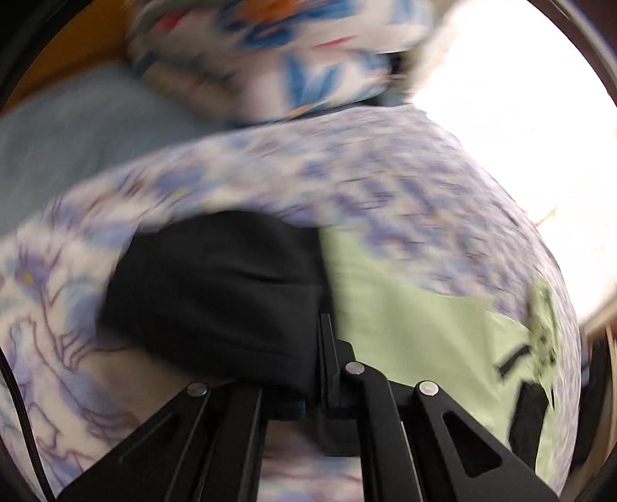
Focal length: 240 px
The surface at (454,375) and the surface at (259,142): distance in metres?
about 0.347 metres
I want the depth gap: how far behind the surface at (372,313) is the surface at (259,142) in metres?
about 0.113 metres
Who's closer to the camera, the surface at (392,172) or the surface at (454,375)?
the surface at (454,375)
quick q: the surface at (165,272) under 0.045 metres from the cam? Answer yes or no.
no
